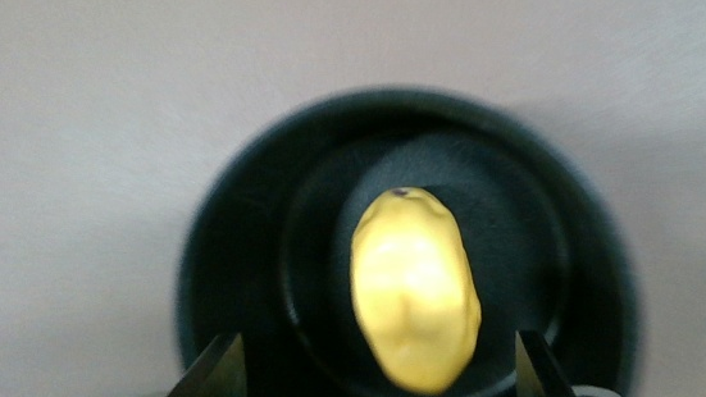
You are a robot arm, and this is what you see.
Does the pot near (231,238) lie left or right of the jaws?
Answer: Left
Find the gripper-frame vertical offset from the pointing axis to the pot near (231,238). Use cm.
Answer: 2.3 cm up
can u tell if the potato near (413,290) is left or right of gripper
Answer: Right
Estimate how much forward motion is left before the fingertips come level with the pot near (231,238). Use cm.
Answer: 4.7 cm
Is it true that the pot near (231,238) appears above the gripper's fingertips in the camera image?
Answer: Yes
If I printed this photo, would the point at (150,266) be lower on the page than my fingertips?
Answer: No
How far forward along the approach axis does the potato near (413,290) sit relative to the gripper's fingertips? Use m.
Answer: 0.033 m
